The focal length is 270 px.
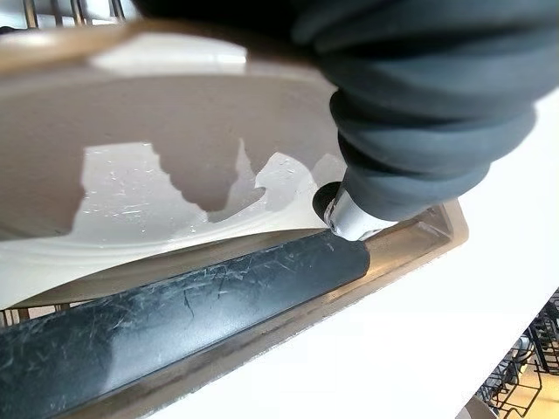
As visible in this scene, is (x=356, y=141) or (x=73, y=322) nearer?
(x=356, y=141)

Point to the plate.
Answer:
(157,175)

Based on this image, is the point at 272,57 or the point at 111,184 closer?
the point at 272,57

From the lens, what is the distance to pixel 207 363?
0.11m

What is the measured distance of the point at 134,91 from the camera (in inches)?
3.72

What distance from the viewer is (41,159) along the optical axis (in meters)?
0.11

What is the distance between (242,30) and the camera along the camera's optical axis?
0.248 ft

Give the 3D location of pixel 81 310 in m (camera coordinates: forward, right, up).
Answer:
(0.091, -0.068, -0.028)

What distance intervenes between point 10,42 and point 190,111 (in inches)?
2.15

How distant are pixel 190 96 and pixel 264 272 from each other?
77 mm

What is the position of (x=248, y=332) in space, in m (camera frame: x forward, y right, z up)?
(0.119, -0.016, -0.047)

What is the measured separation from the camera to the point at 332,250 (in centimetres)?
14.0

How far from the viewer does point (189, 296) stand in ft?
0.35

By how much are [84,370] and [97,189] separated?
8.5 centimetres

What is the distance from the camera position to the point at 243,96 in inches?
4.49

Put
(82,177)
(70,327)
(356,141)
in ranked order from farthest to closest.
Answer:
(82,177)
(70,327)
(356,141)

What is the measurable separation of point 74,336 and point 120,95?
8.2cm

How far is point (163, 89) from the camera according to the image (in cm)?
9.9
